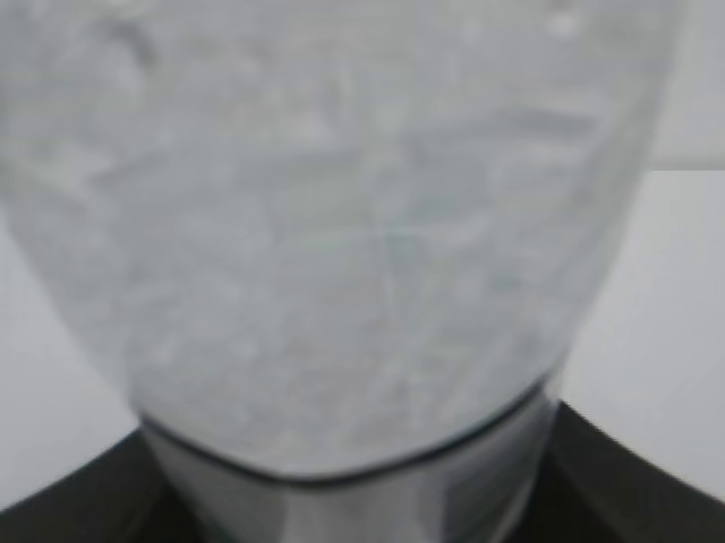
1. the depth at the surface at (629, 341) in meters? Answer in JSON.
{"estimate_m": 0.288}
2. Check: the surface at (577, 345) nearer than 0.1 m to camera? Answer in JSON.
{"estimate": false}
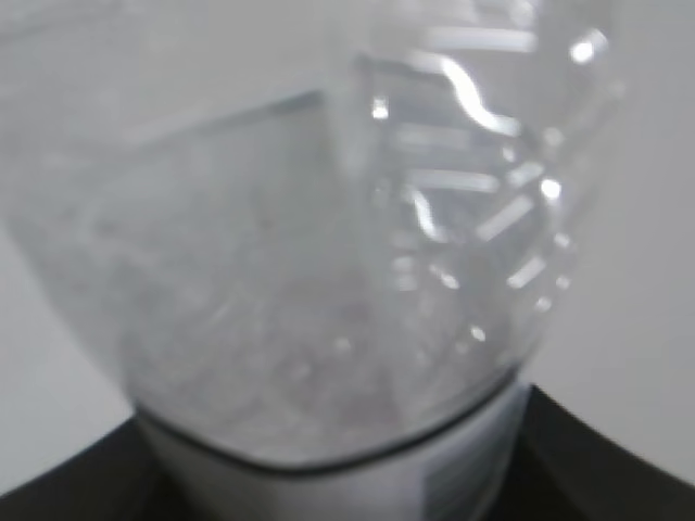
3. the depth at the surface at (20, 405) in meters? Answer in JSON.
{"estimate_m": 0.253}
4. Check: the surface at (629, 326) nearer than 0.1 m to camera? Answer in JSON.
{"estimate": false}
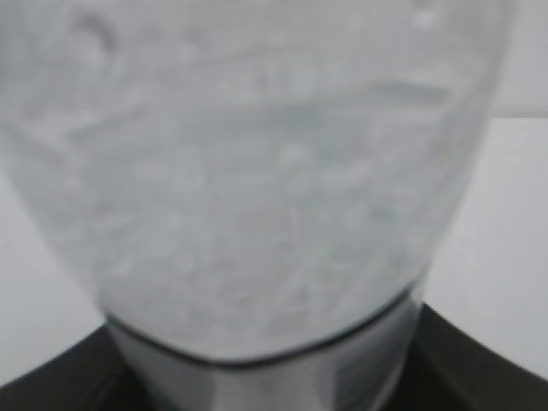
5. the depth at the surface at (66, 390) in meters? Answer in JSON.
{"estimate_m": 0.064}
6. Check: the surface at (51, 283) nearer than 0.1 m to camera? Answer in JSON.
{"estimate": false}
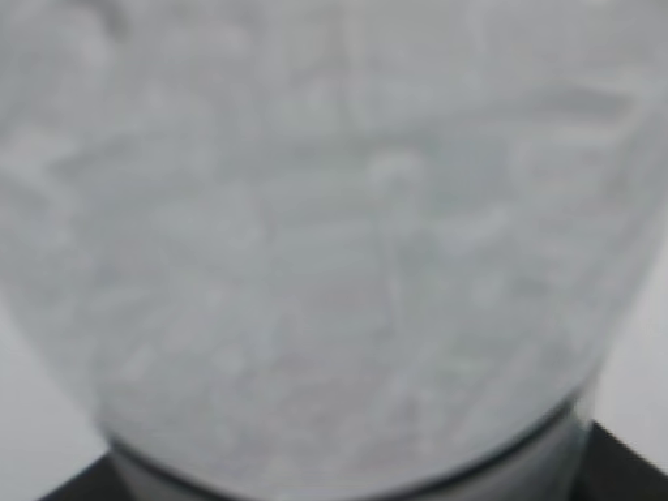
7. the depth at the surface at (637, 427) in meters? Answer in JSON.
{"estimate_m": 0.247}
8. Check: the surface at (628, 403) nearer than 0.1 m to camera? Answer in JSON.
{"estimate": false}
